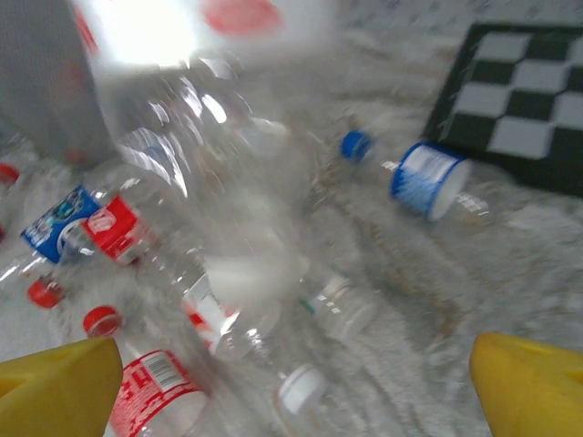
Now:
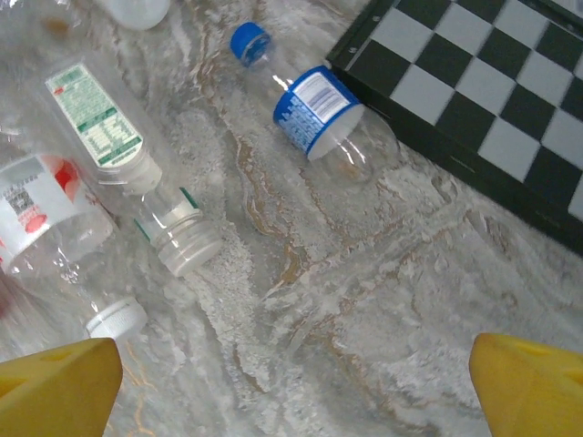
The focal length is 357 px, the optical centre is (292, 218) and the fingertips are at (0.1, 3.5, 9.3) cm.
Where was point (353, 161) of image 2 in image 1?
[472, 210]
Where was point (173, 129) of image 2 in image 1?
[309, 227]
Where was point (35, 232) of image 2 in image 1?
[231, 317]
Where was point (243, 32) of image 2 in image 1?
[347, 140]
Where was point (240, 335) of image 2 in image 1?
[414, 395]
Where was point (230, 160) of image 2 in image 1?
[362, 239]
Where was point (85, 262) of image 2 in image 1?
[264, 345]
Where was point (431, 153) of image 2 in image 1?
[551, 184]
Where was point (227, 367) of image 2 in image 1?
[409, 430]
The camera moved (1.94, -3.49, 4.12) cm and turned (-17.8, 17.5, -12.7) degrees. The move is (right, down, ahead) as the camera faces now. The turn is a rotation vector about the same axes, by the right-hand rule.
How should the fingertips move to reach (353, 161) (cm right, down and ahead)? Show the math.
Match in image 1: (472, 210)
Lens distortion: small
Corrected for the turn = (472, 210) rotated by (17.8, -17.5, 12.7) degrees = (364, 128)
Shift in y = 128 - 161 = -33 px
Pixels from centre = 128 - 218 = -90 px
Depth = (focal length * move down - pixels from centre * move ahead) / shift = (357 * (-3.49) - (-90) * 4.12) / (-33) = (-1245.93 - (-370.8)) / (-33) = -875.13 / (-33) = 26.5 cm
Right of the camera = (x - centre x) * depth / focal length = (353 - 292) * 26.5 / 357 = 4.5 cm
Down from the camera = (y - centre y) * depth / focal length = (161 - 218) * 26.5 / 357 = -4.2 cm
Offset = (right, down, depth) - fingertips = (4.5, -4.2, 26.5) - (0.1, 3.5, 9.3) = (4.4, -7.7, 17.2) cm
Between the fingers? no
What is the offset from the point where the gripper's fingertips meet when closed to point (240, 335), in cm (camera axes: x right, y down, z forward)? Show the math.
Match in image 1: (414, 395)
Lens distortion: small
Corrected for the turn = (414, 395) rotated by (17.8, -17.5, 12.7) degrees = (270, 276)
Shift in y = 276 - 335 = -59 px
Pixels from centre = 276 - 218 = 58 px
Depth = (focal length * move down - pixels from centre * move ahead) / shift = (357 * (-3.49) - 58 * 4.12) / (-59) = (-1245.93 - 238.96) / (-59) = -1484.89 / (-59) = 25.2 cm
Right of the camera = (x - centre x) * depth / focal length = (240 - 292) * 25.2 / 357 = -3.7 cm
Down from the camera = (y - centre y) * depth / focal length = (335 - 218) * 25.2 / 357 = 8.3 cm
Offset = (right, down, depth) - fingertips = (-3.7, 8.3, 25.2) - (0.1, 3.5, 9.3) = (-3.8, 4.8, 15.9) cm
Between the fingers? no
